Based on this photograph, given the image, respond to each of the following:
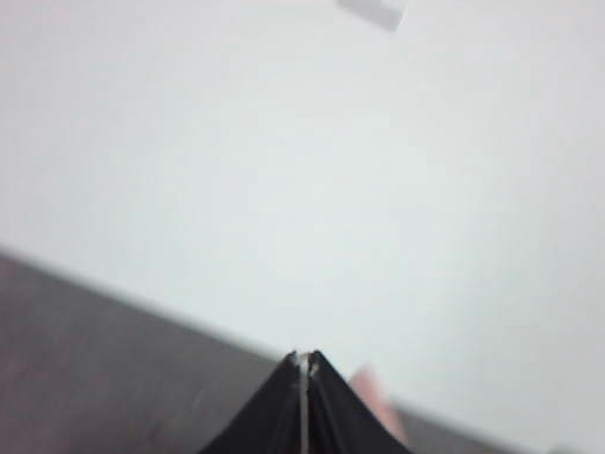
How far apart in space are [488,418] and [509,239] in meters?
0.270

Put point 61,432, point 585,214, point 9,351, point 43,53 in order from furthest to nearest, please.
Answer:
point 585,214 → point 43,53 → point 9,351 → point 61,432

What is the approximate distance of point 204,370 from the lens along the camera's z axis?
0.628m

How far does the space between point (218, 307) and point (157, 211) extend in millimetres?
156

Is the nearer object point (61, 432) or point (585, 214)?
point (61, 432)

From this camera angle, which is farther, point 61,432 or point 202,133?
point 202,133

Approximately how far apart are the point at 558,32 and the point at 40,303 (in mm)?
738

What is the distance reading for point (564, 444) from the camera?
805mm

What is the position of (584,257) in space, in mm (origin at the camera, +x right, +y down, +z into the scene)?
(404, 44, 765)

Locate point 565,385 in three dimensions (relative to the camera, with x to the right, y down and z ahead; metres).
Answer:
(0.393, 0.237, 0.792)

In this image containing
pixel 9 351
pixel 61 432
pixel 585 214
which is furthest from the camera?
pixel 585 214

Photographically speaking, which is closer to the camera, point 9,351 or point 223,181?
point 9,351

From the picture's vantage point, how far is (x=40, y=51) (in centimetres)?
68.0

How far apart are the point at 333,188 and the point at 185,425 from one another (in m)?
0.365

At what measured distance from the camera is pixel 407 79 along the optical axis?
28.03 inches

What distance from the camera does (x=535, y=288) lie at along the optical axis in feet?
2.517

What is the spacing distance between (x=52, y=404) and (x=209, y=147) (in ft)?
1.232

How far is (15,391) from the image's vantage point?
444 millimetres

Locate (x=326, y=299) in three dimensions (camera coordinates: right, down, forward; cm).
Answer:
(3.4, 10.3, 74.9)

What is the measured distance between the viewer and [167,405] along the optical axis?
1.708ft

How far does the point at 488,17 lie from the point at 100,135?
0.529 m

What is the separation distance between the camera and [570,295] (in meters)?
0.772

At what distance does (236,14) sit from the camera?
68.8 centimetres
